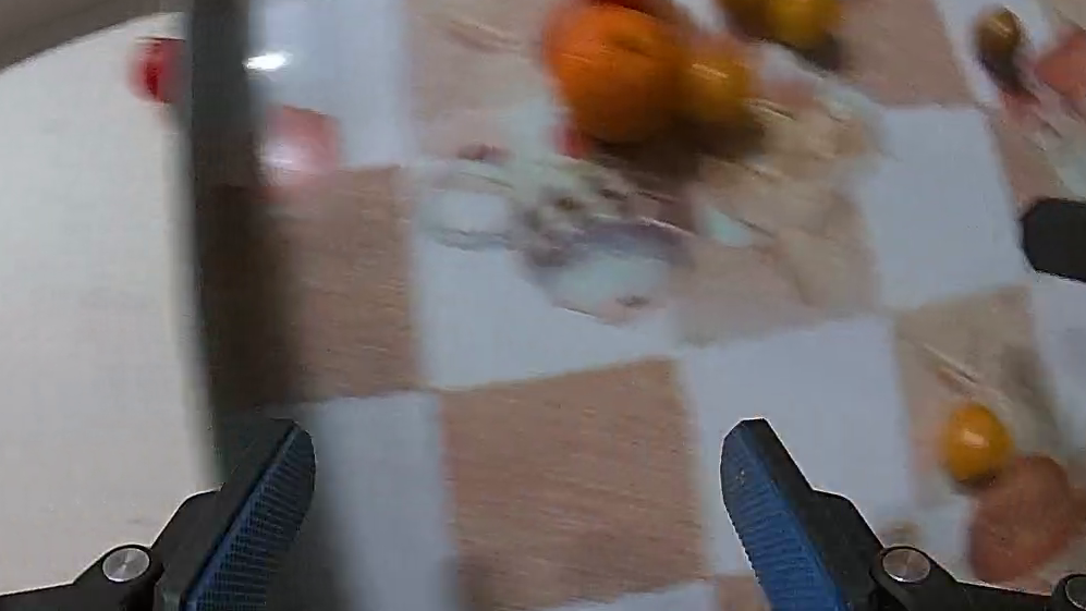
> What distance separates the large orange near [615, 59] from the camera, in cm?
16.3
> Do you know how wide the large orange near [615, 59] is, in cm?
3.3
